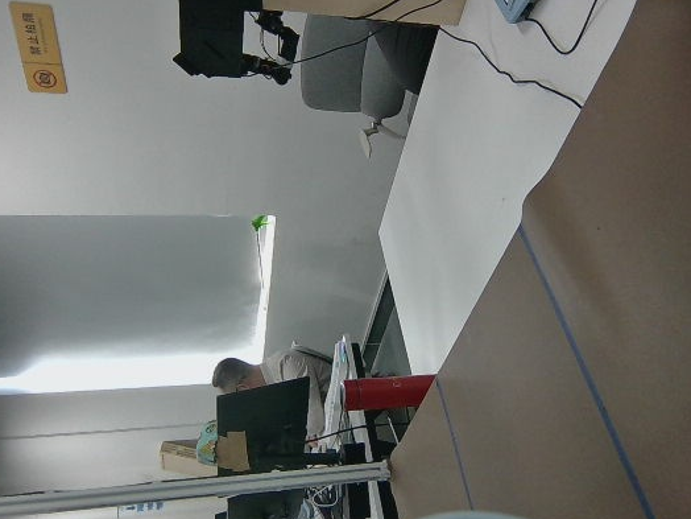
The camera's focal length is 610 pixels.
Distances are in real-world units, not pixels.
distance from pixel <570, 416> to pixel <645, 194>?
27.0 cm.
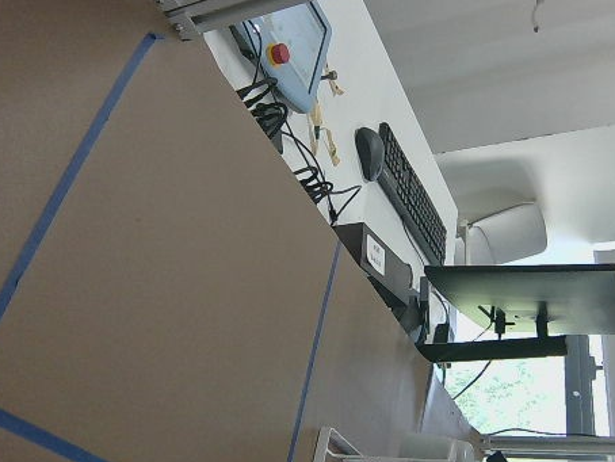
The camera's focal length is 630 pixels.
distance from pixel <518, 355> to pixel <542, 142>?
132.9 cm.
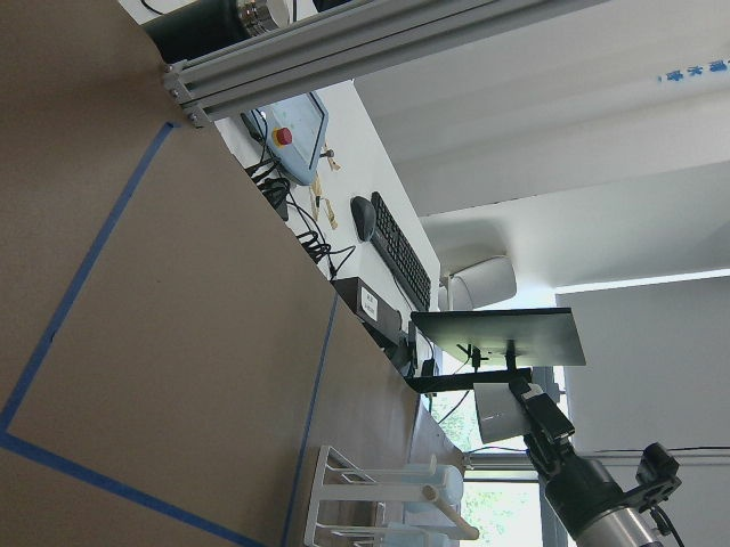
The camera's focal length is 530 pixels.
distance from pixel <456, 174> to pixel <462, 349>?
145.6 cm.
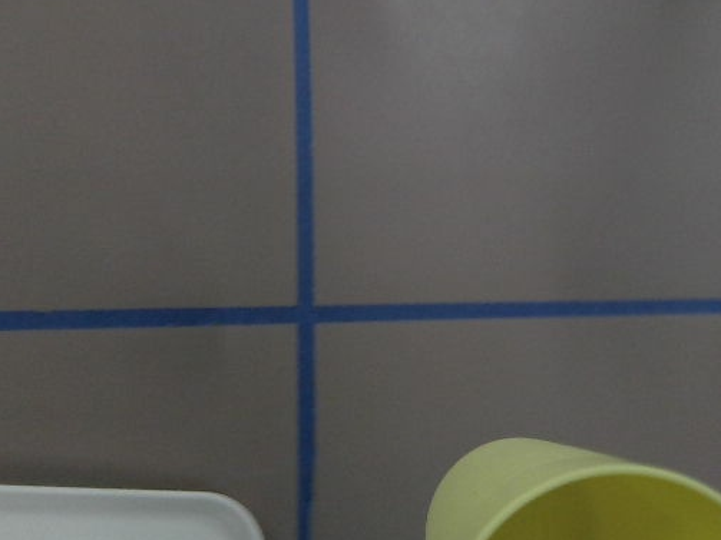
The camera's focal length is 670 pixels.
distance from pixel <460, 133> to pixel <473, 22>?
8.6 cm.
